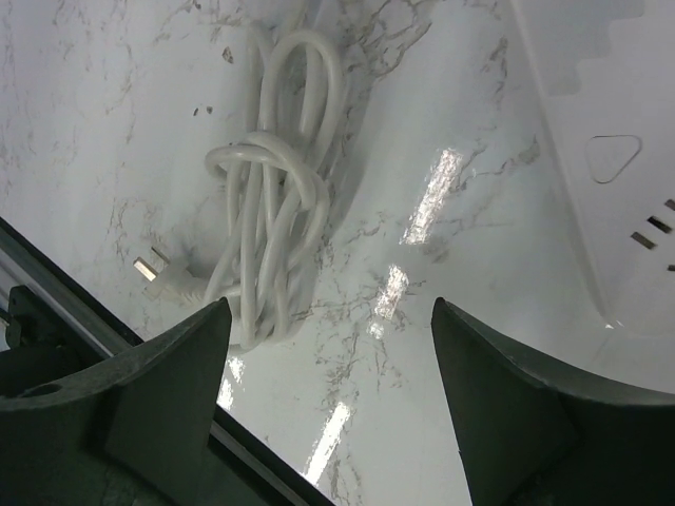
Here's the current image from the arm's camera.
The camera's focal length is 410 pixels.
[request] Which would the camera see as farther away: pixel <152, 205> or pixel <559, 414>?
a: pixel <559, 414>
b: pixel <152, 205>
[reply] b: pixel <152, 205>
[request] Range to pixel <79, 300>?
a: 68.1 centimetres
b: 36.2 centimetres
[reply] b: 36.2 centimetres
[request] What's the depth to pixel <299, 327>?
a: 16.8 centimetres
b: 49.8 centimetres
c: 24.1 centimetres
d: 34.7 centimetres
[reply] c: 24.1 centimetres
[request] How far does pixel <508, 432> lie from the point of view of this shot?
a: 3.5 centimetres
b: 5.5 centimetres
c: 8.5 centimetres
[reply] c: 8.5 centimetres
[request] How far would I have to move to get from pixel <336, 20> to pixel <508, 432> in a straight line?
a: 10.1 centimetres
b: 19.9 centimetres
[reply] b: 19.9 centimetres
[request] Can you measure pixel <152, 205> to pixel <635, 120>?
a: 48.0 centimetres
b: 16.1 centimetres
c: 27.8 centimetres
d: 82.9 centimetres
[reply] c: 27.8 centimetres
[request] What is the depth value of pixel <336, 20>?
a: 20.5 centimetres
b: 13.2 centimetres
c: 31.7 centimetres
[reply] a: 20.5 centimetres
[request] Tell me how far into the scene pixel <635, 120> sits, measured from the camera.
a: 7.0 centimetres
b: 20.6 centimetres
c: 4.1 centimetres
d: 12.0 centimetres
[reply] d: 12.0 centimetres
